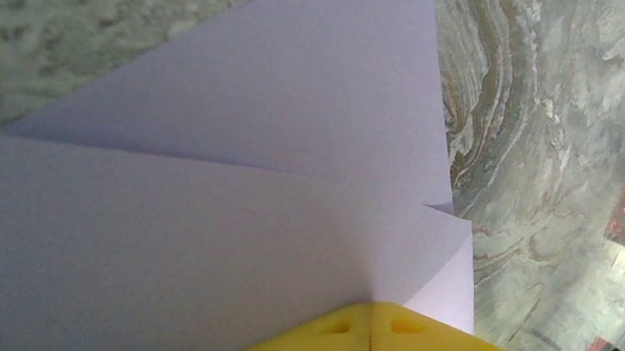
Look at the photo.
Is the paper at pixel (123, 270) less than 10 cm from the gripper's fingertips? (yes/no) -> Yes
